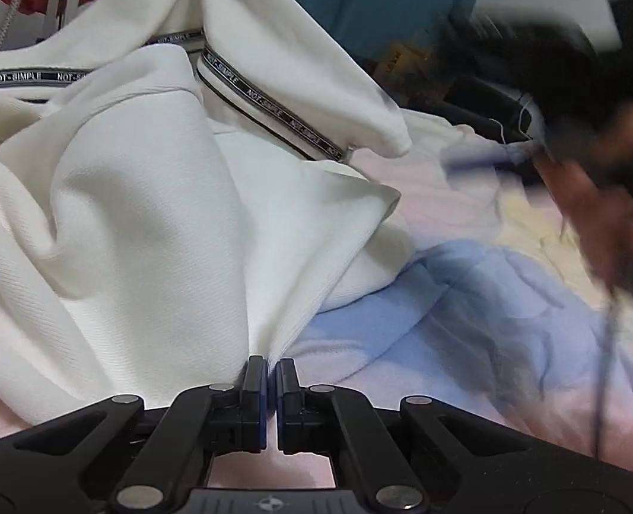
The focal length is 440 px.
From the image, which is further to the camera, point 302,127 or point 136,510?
point 302,127

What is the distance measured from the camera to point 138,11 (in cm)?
34.6

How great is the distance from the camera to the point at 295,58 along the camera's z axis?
1.279ft

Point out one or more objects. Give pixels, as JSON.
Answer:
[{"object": "white garment", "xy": [125, 182]}]

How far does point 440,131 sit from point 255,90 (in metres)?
0.484

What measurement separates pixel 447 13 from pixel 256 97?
7.155ft

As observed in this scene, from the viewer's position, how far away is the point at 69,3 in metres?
0.854

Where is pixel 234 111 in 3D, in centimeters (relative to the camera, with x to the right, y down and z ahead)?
(-7.4, -13.5, 39.2)

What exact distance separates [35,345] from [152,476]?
0.106 m

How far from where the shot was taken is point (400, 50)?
1.844m

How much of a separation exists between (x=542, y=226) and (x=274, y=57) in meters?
0.437

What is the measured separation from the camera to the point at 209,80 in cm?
37.6

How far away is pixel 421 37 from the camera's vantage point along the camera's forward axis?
2.090 meters

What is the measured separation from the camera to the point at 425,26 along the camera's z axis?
205.4cm

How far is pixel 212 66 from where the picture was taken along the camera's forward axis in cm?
37.1

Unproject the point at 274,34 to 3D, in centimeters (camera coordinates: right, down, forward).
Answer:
(-3.6, -21.2, 38.5)

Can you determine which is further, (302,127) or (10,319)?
(302,127)
